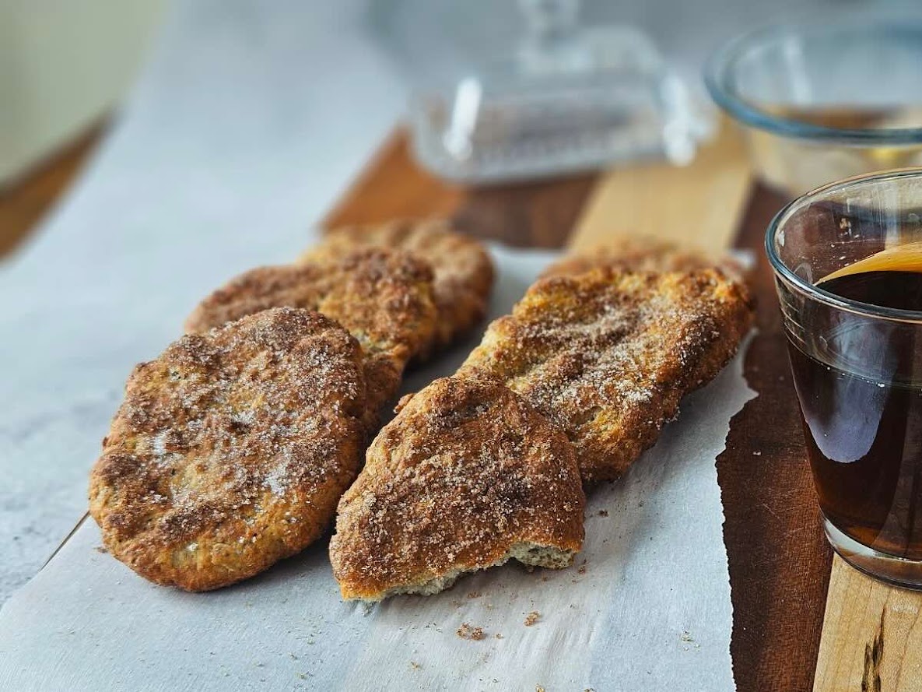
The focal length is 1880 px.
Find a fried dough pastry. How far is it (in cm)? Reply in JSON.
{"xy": [614, 353], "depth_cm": 49.2}
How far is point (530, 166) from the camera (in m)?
0.720
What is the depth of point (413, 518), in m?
0.441
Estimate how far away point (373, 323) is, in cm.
51.8
